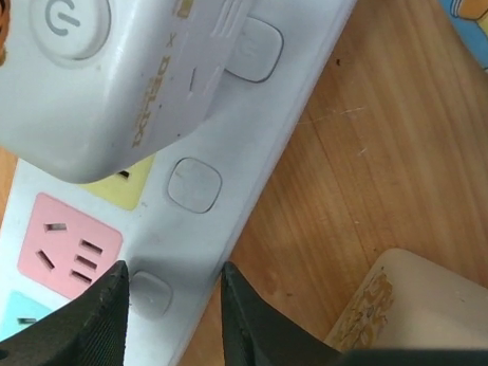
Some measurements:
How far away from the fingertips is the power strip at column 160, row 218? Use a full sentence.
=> The power strip at column 160, row 218 lies roughly 2.0 centimetres from the fingertips.
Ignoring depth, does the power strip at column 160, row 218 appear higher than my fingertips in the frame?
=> Yes.
